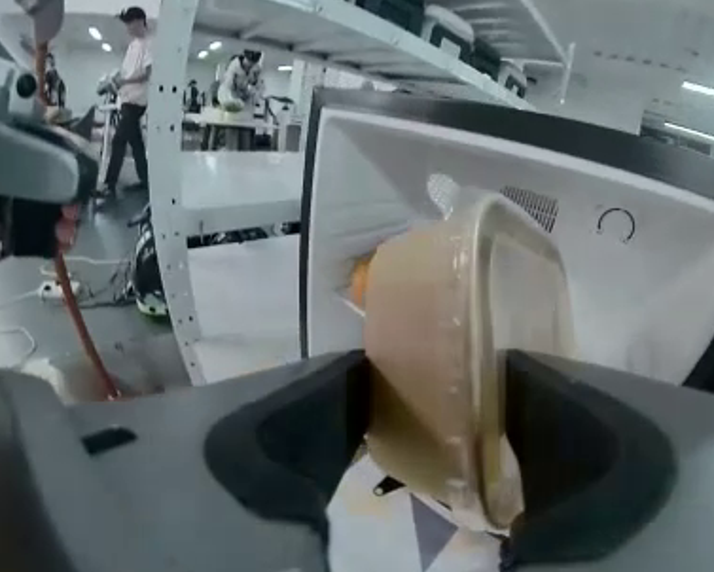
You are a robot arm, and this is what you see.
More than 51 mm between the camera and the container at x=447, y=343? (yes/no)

Yes.

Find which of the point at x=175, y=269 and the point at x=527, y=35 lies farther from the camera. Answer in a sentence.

Out of the point at x=175, y=269 and the point at x=527, y=35, the one further from the camera is the point at x=527, y=35.

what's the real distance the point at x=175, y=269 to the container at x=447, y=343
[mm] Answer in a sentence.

The Euclidean distance from the point at x=175, y=269 to the container at x=447, y=343 measures 585 mm.

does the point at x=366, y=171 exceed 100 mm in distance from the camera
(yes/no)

Yes.

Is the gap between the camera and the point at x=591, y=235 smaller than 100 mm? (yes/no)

No.

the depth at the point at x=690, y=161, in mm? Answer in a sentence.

The camera sees the point at x=690, y=161 at a depth of 75 mm.

